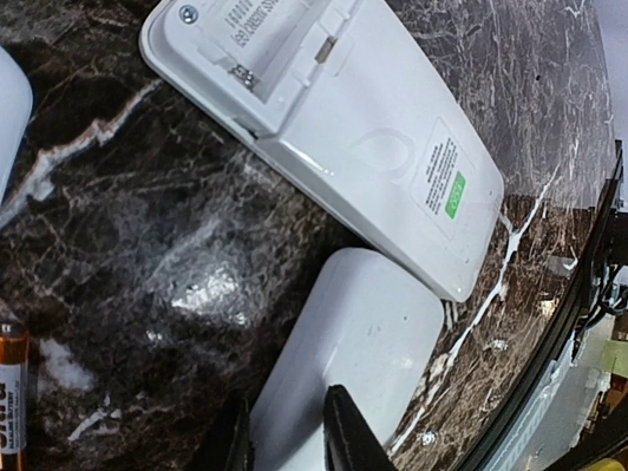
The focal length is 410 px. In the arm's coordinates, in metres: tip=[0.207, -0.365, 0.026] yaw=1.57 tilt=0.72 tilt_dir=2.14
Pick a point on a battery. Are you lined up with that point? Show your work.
Battery: pixel (4, 340)
Spot straight below the gripper: (288, 403)
Gap right in the picture ~ -0.061 m
Gap up in the picture ~ 0.029 m
Picture right, in the arm's axes = (cos(yaw), sin(yaw)) = (cos(1.57), sin(1.57)) = (0.001, 1.000)
Picture up, in the arm's axes = (-sin(yaw), cos(yaw)) = (-1.000, 0.001)
Move = gap right * picture right + gap up * picture up = -0.061 * (0.001, 1.000) + 0.029 * (-1.000, 0.001) = (-0.029, -0.061) m
Target = tip + move = (0.207, -0.365) + (-0.029, -0.061) = (0.178, -0.426) m
Distance to move = sqrt((-0.029)**2 + (-0.061)**2) = 0.068 m
Lined up (within 0.02 m)? 0.068 >= 0.02, so no
